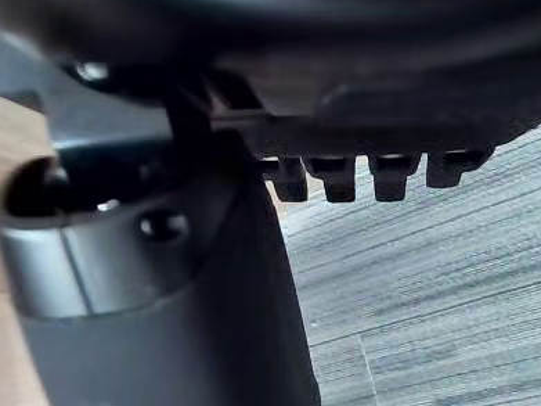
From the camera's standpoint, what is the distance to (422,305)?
539 mm

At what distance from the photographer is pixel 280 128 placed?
0.216ft

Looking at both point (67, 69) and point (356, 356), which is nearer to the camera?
point (67, 69)

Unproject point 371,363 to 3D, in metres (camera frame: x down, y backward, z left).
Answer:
(0.229, -0.558, -0.143)

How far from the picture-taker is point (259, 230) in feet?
0.219

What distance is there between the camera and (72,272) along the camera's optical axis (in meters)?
0.048

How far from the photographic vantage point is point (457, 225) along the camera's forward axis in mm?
538

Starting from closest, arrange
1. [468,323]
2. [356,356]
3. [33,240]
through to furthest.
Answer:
[33,240] → [468,323] → [356,356]

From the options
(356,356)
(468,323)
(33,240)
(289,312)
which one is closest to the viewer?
(33,240)

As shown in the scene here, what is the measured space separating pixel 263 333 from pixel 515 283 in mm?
535

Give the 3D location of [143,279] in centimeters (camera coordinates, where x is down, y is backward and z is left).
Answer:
(0.9, -4.9, 1.4)

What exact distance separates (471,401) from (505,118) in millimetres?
552

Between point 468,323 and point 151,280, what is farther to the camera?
point 468,323

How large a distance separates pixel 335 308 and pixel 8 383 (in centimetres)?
44.2

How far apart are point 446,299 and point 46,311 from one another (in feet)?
1.821

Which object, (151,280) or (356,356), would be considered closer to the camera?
(151,280)

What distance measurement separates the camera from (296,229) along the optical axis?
657mm

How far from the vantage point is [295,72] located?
2.04 inches

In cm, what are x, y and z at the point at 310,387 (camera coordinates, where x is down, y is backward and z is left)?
(3.8, -8.2, -0.8)

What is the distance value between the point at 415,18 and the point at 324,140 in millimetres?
27

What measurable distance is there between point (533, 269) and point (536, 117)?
519 millimetres

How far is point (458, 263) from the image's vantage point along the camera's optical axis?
0.526 metres

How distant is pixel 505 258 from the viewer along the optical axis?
49.8 cm
